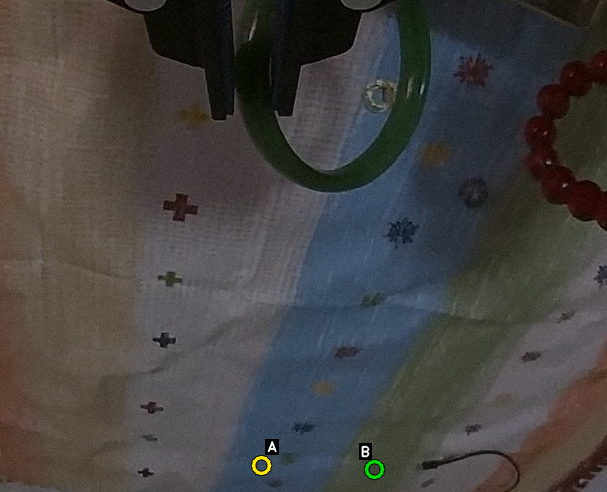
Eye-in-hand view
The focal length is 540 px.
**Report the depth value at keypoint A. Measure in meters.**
Approximately 0.53 meters.

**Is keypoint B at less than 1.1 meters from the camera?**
yep

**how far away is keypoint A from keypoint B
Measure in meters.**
About 0.13 meters apart.

